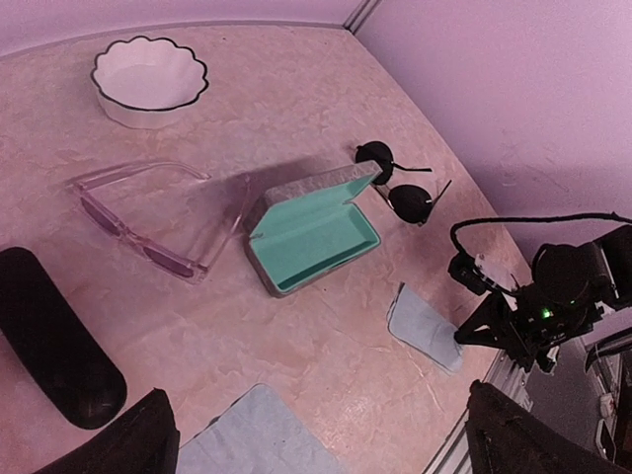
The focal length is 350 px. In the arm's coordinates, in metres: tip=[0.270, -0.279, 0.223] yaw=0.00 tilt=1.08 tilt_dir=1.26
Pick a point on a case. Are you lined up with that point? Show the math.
Case: at (306, 227)
Spot straight below the gripper: (197, 415)
Gap right in the image ≈ 0.097 m
Gap up in the image ≈ 0.204 m
Image right, in the arm's axes = (cos(yaw), sin(yaw)) = (cos(0.00), sin(0.00)) = (1.000, 0.000)
Image up, in the arm's axes = (-sin(yaw), cos(yaw)) = (0.000, 1.000)
Move = gap right × image right + gap up × image up = 0.097 × (1.000, 0.000) + 0.204 × (0.000, 1.000) = (0.097, 0.204) m
Target = tip + move = (0.270, -0.279) + (0.097, 0.204) = (0.367, -0.075) m
Distance to move = √(0.097² + 0.204²) = 0.226 m
Lined up (within 0.02 m)? 0.226 ≥ 0.02, so no
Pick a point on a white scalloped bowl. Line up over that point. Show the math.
White scalloped bowl: at (148, 79)
Spot straight below the gripper: (197, 415)
Gap right in the image ≈ -0.129 m
Gap up in the image ≈ 0.360 m
Image right, in the arm's axes = (cos(yaw), sin(yaw)) = (cos(0.00), sin(0.00)) = (1.000, 0.000)
Image up, in the arm's axes = (-sin(yaw), cos(yaw)) = (0.000, 1.000)
Move = gap right × image right + gap up × image up = -0.129 × (1.000, 0.000) + 0.360 × (0.000, 1.000) = (-0.129, 0.360) m
Target = tip + move = (0.270, -0.279) + (-0.129, 0.360) = (0.141, 0.081) m
Distance to move = √((-0.129)² + 0.360²) = 0.382 m
Lined up already (within 0.02 m)? 0.382 ≥ 0.02, so no
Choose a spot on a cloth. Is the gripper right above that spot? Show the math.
Cloth: at (416, 323)
Spot straight below the gripper: (197, 415)
Gap right in the image ≈ 0.258 m
Gap up in the image ≈ 0.115 m
Image right, in the arm's axes = (cos(yaw), sin(yaw)) = (cos(0.00), sin(0.00)) = (1.000, 0.000)
Image up, in the arm's axes = (-sin(yaw), cos(yaw)) = (0.000, 1.000)
Move = gap right × image right + gap up × image up = 0.258 × (1.000, 0.000) + 0.115 × (0.000, 1.000) = (0.258, 0.115) m
Target = tip + move = (0.270, -0.279) + (0.258, 0.115) = (0.528, -0.164) m
Distance to move = √(0.258² + 0.115²) = 0.282 m
Lined up (within 0.02 m)? 0.282 ≥ 0.02, so no
